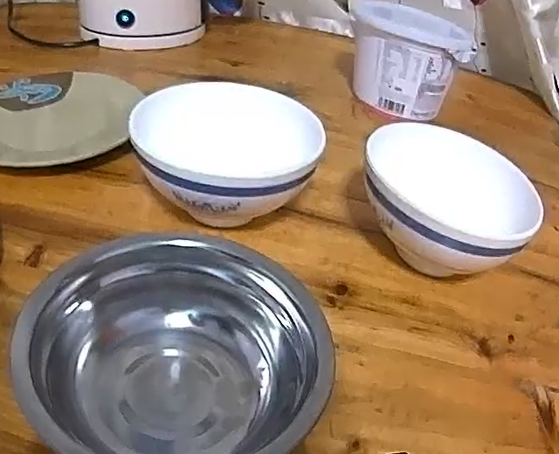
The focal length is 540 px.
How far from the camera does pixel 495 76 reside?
2.313 ft

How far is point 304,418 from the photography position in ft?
0.615

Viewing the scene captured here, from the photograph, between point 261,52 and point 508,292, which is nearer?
point 508,292

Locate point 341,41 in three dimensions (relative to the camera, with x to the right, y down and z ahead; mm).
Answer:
(88, -237, 660)

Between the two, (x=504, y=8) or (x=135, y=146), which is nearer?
(x=135, y=146)

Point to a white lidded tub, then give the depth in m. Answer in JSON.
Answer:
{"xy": [406, 63], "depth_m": 0.452}

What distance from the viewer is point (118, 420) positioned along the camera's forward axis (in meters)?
0.207

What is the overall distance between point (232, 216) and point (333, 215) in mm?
81

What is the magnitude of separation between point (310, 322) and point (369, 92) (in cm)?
32.3

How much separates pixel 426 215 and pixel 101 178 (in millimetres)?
212

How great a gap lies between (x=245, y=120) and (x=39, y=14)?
477 millimetres

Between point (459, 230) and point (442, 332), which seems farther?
point (442, 332)

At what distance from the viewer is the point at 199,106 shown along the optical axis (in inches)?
13.26

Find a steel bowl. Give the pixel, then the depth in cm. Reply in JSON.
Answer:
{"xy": [174, 357], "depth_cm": 24.2}

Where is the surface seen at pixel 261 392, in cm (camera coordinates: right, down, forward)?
(-0.6, 7.2, 22.7)

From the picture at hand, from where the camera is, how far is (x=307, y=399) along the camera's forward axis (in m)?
0.195

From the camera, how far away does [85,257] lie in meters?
0.232

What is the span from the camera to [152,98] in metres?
0.320

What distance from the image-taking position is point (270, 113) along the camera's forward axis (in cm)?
34.1
